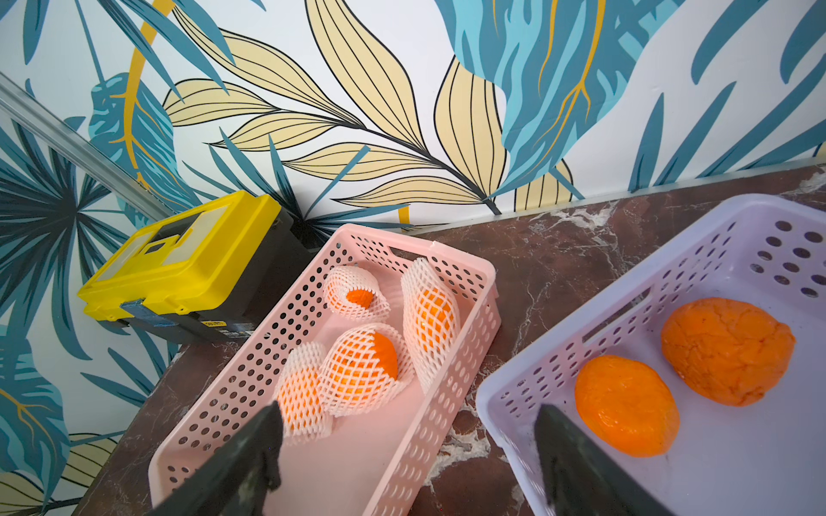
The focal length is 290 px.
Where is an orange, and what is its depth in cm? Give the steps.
Pixel: (626, 407)
Endpoints: (605, 441), (650, 368)
Size in pixels = sqrt((650 - 605)^2 + (441 - 368)^2) = 86 px
Physical size ≈ 5.9 cm
Distance = focal length * physical size / size in pixels = 290 * 5.9 / 86 = 19.9 cm
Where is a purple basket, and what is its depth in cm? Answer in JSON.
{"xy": [744, 463], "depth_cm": 19.3}
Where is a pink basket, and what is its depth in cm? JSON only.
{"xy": [359, 471], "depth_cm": 29.1}
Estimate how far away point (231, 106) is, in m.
0.418
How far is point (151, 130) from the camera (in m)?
0.479
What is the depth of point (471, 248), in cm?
41.0
